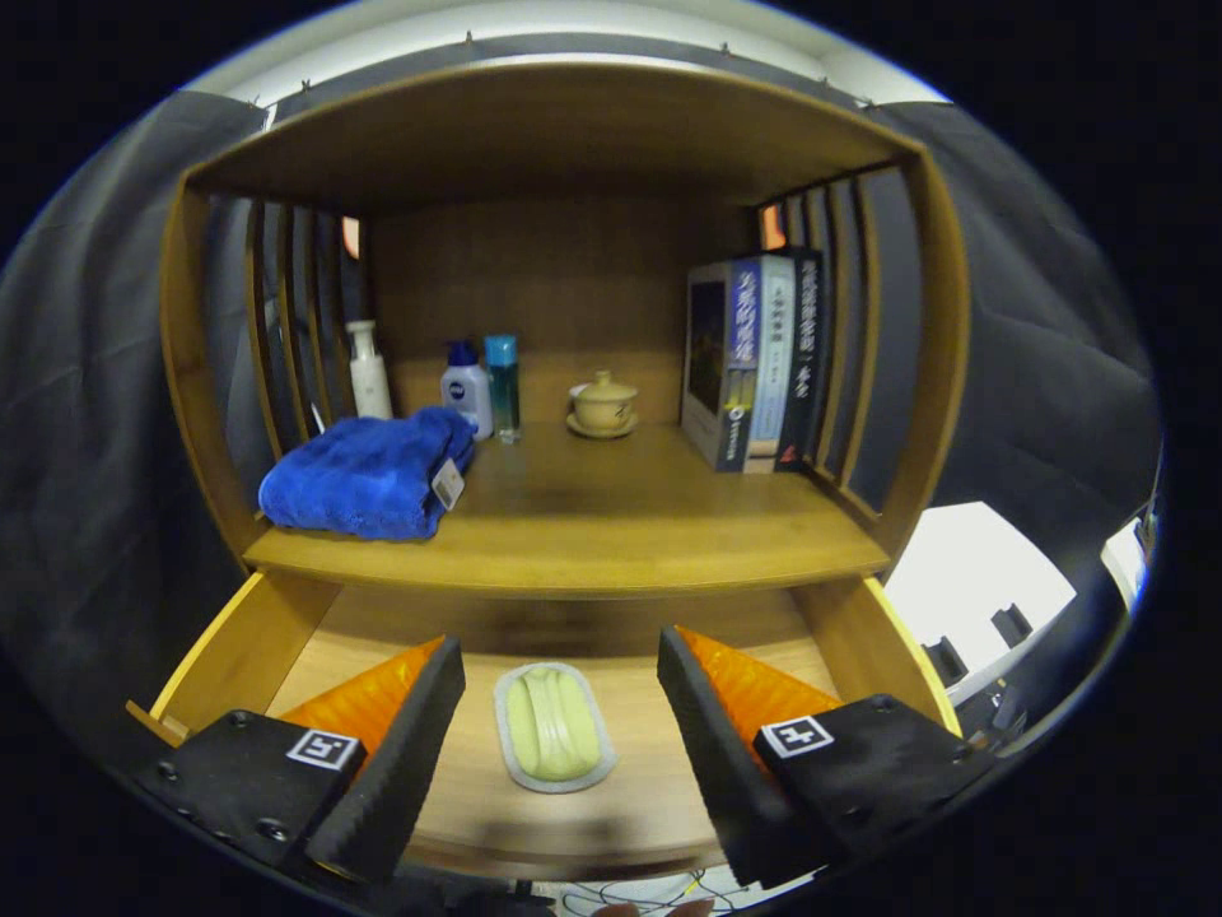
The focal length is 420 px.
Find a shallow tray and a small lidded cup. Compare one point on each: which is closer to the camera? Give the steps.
Shallow tray: pixel (553, 726), depth ≈ 25.8 cm
Small lidded cup: pixel (602, 403), depth ≈ 49.1 cm
Depths: 25.8 < 49.1
Answer: shallow tray
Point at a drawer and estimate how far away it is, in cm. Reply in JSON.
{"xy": [241, 656], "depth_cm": 23.7}
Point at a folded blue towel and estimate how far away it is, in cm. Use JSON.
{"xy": [367, 476], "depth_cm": 30.9}
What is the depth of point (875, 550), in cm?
26.4
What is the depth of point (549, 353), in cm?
56.1
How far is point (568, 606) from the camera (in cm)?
40.1
